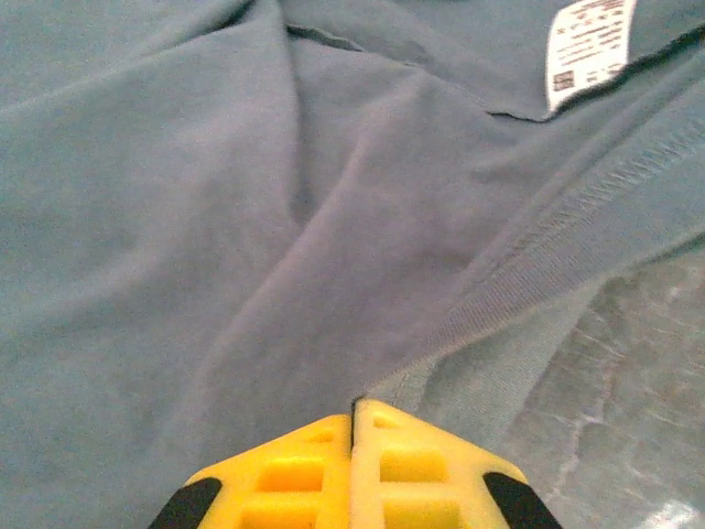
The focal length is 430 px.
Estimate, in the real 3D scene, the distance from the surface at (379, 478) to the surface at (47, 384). That's roughly 14.9 cm.
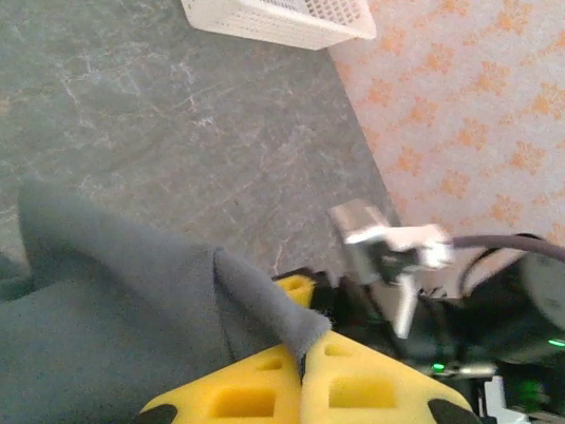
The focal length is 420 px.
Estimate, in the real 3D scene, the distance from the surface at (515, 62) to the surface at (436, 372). That's roughly 55.7 cm.
